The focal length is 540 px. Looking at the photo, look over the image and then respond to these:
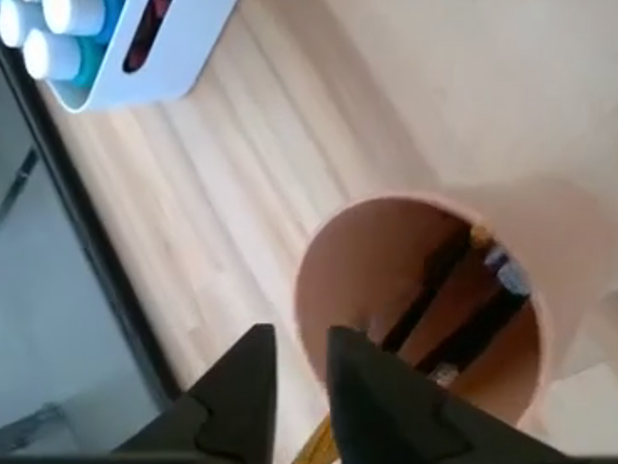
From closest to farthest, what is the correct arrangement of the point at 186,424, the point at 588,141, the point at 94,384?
the point at 186,424 → the point at 588,141 → the point at 94,384

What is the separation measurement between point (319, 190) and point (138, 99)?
12.9cm

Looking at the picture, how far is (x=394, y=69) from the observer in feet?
0.92

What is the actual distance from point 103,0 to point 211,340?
238 mm

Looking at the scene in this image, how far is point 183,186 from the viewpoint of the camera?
0.39 metres

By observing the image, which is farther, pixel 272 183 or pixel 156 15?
pixel 272 183

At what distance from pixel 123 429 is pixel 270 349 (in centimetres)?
227.7

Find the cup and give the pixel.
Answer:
(451, 295)

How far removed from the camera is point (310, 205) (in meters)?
0.32

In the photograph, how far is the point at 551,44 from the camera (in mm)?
239

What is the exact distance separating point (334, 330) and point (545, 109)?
0.18 meters

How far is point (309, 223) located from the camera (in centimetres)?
32.7

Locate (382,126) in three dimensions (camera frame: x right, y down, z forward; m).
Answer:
(0.037, -0.054, 0.289)

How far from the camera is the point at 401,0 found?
27.3 cm

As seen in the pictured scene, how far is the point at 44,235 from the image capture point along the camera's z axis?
7.272 ft

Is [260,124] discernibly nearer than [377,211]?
No

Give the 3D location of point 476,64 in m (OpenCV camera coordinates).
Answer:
(0.075, -0.076, 0.258)

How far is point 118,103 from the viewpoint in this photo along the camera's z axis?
32.6 cm
